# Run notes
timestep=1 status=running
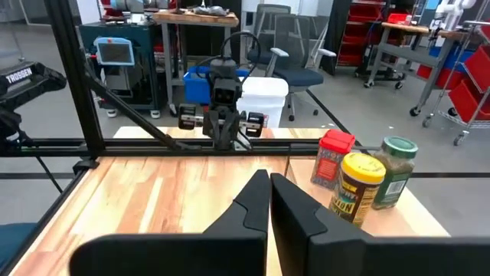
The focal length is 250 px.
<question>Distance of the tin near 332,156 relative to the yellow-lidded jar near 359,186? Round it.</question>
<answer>0.1m.</answer>
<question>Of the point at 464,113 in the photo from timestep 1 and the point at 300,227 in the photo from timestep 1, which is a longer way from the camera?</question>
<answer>The point at 464,113 in the photo from timestep 1.</answer>
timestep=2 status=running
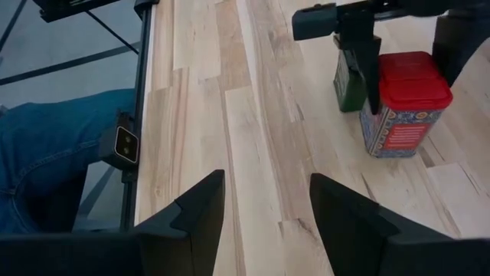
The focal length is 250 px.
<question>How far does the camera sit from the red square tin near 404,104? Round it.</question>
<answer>0.2m.</answer>
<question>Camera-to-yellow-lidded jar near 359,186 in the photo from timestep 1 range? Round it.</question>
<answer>0.3m.</answer>
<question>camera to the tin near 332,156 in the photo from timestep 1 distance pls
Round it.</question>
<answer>0.4m.</answer>
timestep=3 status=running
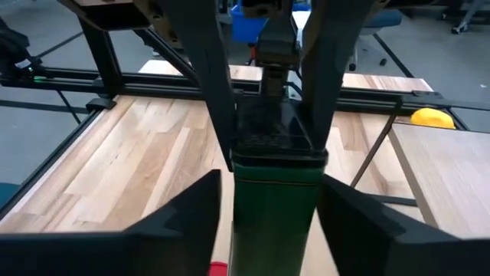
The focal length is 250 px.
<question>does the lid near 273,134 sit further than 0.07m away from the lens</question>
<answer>Yes.</answer>
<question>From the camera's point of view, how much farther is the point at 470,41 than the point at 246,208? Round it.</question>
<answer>2.9m.</answer>
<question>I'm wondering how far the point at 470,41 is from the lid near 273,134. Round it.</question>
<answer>4.2m.</answer>
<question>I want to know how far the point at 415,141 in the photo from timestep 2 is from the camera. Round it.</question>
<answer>0.2m.</answer>
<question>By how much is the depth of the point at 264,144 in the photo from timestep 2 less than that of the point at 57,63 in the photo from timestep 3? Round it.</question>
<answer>2.0m.</answer>
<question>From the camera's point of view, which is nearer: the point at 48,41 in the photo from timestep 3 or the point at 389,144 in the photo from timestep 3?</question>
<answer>The point at 389,144 in the photo from timestep 3.</answer>
